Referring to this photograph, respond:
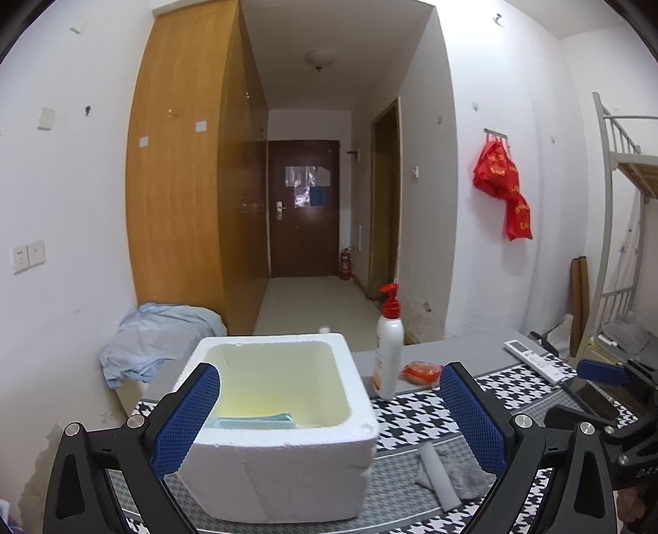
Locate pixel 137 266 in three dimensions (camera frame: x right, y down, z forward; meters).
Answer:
(-1.117, -0.024, 1.262)

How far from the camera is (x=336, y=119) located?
11.696 feet

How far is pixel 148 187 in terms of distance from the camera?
117.5 centimetres

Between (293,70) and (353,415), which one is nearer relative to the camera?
(353,415)

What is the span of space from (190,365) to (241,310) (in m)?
1.678

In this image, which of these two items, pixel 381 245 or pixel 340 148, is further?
pixel 340 148

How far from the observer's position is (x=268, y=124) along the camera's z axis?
345.8cm

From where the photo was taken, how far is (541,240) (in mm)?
1444

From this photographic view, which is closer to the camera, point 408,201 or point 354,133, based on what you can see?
point 408,201

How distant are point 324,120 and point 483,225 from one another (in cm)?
308.2

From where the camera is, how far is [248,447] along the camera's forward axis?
147mm

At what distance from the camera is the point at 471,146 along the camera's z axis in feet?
4.085

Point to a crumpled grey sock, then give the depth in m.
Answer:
(452, 474), 0.240 m

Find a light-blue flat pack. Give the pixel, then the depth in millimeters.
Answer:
(253, 420), 255 millimeters

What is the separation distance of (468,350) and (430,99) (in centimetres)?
162.0

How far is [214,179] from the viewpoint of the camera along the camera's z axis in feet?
4.036

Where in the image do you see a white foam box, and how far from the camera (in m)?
(284,444), 0.152 m

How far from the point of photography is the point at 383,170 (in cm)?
269.7

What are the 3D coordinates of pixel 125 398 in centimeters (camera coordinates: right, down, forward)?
(-97.9, 60.6, 87.5)

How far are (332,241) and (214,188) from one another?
2.790 meters

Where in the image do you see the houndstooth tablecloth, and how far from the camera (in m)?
[418, 418], 0.359 m
